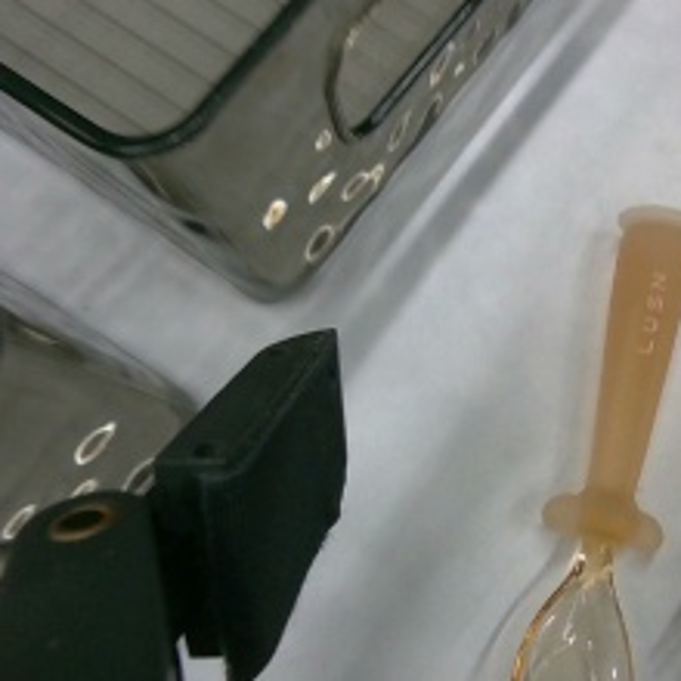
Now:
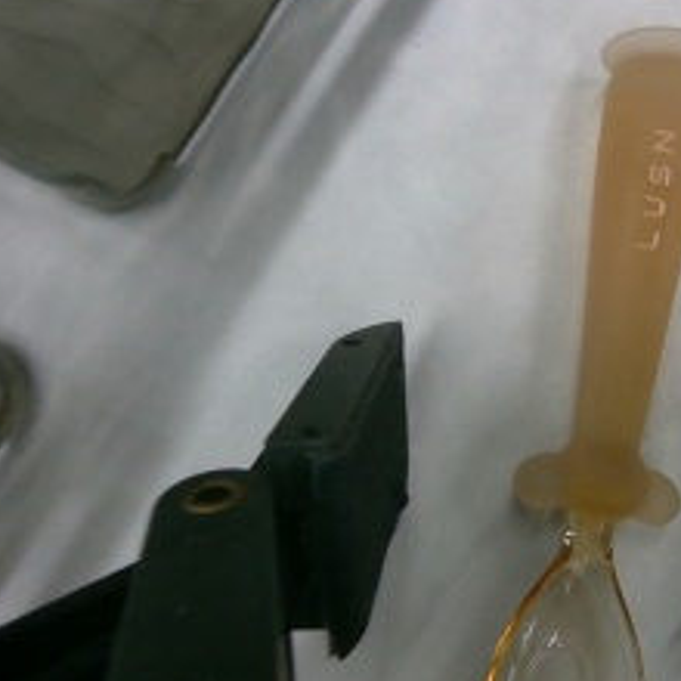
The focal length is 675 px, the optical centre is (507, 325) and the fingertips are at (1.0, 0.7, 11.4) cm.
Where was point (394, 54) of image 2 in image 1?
[473, 207]
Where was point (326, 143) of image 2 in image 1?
[421, 265]
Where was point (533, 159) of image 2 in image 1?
[566, 286]
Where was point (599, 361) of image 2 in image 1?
[607, 431]
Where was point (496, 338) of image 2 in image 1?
[534, 411]
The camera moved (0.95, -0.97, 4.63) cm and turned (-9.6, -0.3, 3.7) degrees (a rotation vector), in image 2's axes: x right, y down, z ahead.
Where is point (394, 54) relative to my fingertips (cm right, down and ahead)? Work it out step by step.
In image 1: (473, 207)
Lens distortion: small
Corrected for the turn = (473, 207) rotated by (9.6, 0.3, -3.7) degrees = (463, 88)
Shift in x = 463 - 394 = 69 px
Pixels from centre = 463 - 507 = -44 px
Depth = (focal length * move right - pixels from centre * move ahead) / shift = (675 * 0.95 - (-44) * 4.63) / 69 = (641.25 - (-203.72)) / 69 = 844.97 / 69 = 12.2 cm
Right of the camera = (x - centre x) * depth / focal length = (394 - 507) * 12.2 / 675 = -2.0 cm
Down from the camera = (y - centre y) * depth / focal length = (54 - 325) * 12.2 / 675 = -4.9 cm
Offset = (right, down, depth) - fingertips = (-2.0, -4.9, 12.2) - (1.0, 0.7, 11.4) = (-3.0, -5.6, 0.8) cm
Between the fingers? no
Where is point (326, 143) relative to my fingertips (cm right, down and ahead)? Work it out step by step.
In image 1: (421, 265)
Lens distortion: small
Corrected for the turn = (421, 265) rotated by (9.6, 0.3, -3.7) degrees = (415, 154)
Shift in x = 415 - 326 = 89 px
Pixels from centre = 415 - 507 = -92 px
Depth = (focal length * move right - pixels from centre * move ahead) / shift = (675 * 0.95 - (-92) * 4.63) / 89 = (641.25 - (-425.96)) / 89 = 1067.21 / 89 = 12.0 cm
Right of the camera = (x - centre x) * depth / focal length = (326 - 507) * 12.0 / 675 = -3.2 cm
Down from the camera = (y - centre y) * depth / focal length = (143 - 325) * 12.0 / 675 = -3.2 cm
Offset = (right, down, depth) - fingertips = (-3.2, -3.2, 12.0) - (1.0, 0.7, 11.4) = (-4.2, -3.9, 0.6) cm
Between the fingers? no
